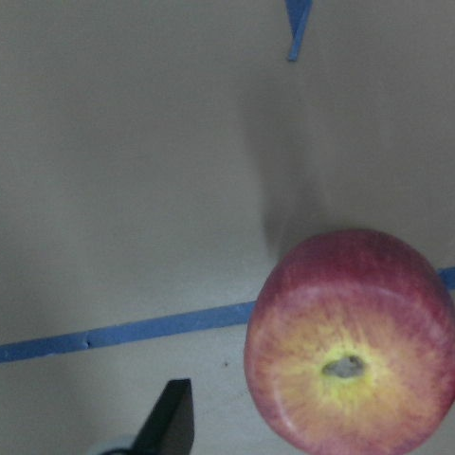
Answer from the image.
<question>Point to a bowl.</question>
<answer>I'd need a view that shows the bowl, and this one doesn't.</answer>
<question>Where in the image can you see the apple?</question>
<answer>column 353, row 341</answer>
